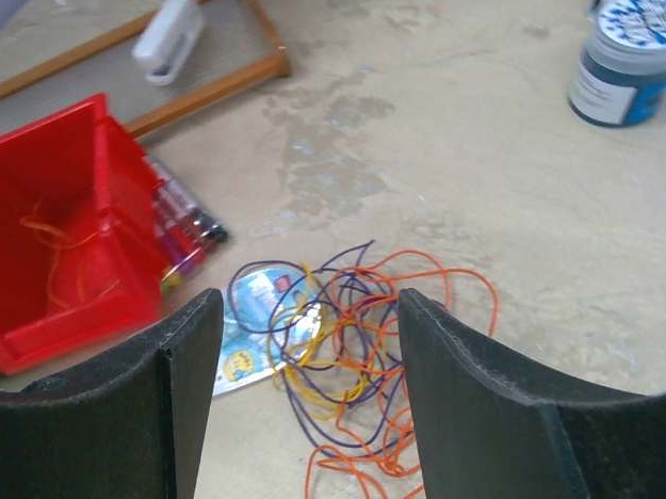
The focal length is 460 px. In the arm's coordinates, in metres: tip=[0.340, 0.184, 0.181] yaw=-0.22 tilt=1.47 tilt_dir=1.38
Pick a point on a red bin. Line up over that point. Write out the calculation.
Red bin: at (59, 264)
Where the gripper would land: (377, 417)
Offset right in the picture ≈ -0.257 m
Offset up in the picture ≈ 0.132 m
Picture right, in the arm's axes = (cos(yaw), sin(yaw)) = (cos(-0.22), sin(-0.22)) = (0.976, -0.218)
Picture up, in the arm's axes = (-sin(yaw), cos(yaw)) = (0.218, 0.976)
Move = offset right × picture right + offset up × picture up = -0.257 × (0.976, -0.218) + 0.132 × (0.218, 0.976) = (-0.222, 0.185) m
Goal = tip + move = (0.340, 0.184) + (-0.222, 0.185) = (0.118, 0.369) m
Distance to move = √((-0.222)² + 0.185²) = 0.289 m
Already lined up (within 0.02 m)? 0.289 ≥ 0.02, so no
